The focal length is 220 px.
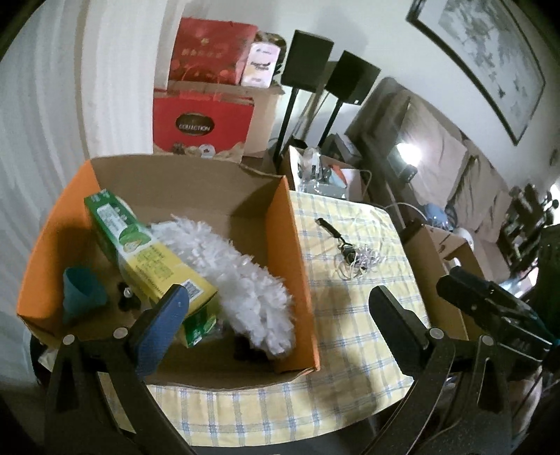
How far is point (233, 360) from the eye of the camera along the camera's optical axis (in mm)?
205

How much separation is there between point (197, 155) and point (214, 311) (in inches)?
22.80

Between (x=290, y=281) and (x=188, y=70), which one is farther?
(x=188, y=70)

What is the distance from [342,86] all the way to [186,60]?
0.631m

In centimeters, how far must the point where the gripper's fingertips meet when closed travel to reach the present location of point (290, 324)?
6.9

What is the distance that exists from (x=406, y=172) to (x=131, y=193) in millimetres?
800

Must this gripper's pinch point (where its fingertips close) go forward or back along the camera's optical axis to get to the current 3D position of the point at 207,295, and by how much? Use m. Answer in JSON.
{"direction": "forward", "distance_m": 0.027}

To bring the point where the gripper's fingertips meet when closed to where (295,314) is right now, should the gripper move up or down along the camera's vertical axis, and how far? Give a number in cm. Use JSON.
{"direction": "down", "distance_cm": 4.7}

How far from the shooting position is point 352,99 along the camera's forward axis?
78.1 cm

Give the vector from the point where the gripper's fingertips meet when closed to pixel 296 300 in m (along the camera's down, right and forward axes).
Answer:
(0.036, 0.018, 0.064)

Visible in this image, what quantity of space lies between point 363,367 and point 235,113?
2.098 feet

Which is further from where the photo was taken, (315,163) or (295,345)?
(315,163)

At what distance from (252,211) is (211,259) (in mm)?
158

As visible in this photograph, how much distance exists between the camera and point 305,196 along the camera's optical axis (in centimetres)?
42.9

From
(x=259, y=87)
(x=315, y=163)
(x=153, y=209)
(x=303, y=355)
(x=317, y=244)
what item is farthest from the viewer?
(x=315, y=163)

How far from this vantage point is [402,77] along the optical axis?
32.40 inches

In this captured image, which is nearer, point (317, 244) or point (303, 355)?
point (303, 355)

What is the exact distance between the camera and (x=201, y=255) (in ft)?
0.628

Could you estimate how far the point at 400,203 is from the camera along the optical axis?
61.5 centimetres

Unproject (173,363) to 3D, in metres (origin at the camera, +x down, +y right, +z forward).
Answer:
(0.151, -0.116, 0.182)

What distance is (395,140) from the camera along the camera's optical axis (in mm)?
863

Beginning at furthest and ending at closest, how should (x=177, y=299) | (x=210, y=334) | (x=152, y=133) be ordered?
(x=152, y=133)
(x=210, y=334)
(x=177, y=299)

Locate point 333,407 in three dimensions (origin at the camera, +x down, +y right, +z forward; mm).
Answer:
(223, 68, 189)

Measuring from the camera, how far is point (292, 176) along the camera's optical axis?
0.690m

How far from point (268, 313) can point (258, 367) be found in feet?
0.306

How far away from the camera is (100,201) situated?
20.8 centimetres

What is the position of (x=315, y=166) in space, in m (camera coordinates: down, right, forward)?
(-0.211, 0.132, 0.746)
